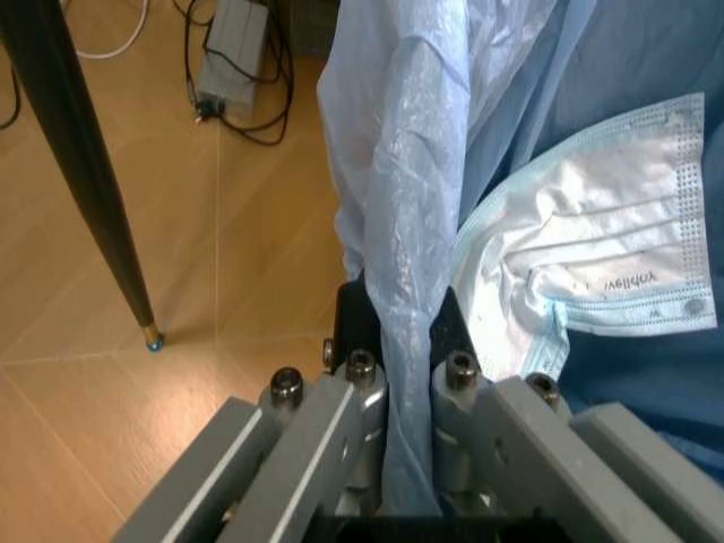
Input: Can you tell how far the spot at x=199, y=363 is from the camera?
Output: about 76.9 cm
Input: Compute the norm of the vector from the spot at x=256, y=51 to the spot at x=118, y=156.
Output: about 38.6 cm
Input: i need the depth for the spot at x=256, y=51
Output: about 94.7 cm
Input: Relative to the spot at x=63, y=163, how far back does the spot at x=197, y=138 sit?
Output: about 51.8 cm
